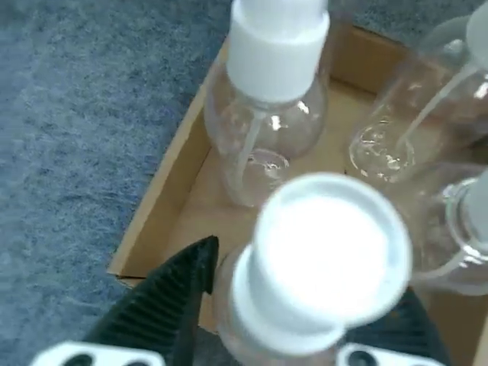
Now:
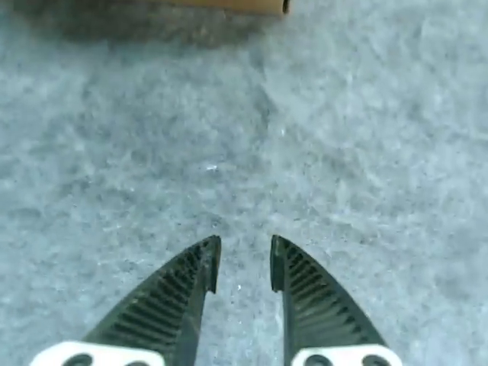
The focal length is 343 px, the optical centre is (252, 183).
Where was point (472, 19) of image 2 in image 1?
out of view
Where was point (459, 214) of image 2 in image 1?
out of view
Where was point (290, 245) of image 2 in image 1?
on the gripper
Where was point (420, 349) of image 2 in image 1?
out of view
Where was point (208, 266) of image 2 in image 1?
on the gripper
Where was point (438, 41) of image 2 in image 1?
out of view
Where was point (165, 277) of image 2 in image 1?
on the gripper
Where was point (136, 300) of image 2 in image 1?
on the gripper
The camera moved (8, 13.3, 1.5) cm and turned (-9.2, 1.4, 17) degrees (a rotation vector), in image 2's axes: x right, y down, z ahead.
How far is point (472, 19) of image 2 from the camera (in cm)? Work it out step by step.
Match in image 1: out of view, so can't triangulate
Depth by eye: about 16.5 cm
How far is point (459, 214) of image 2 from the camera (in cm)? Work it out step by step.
Match in image 1: out of view, so can't triangulate
Depth by eye: about 15.7 cm
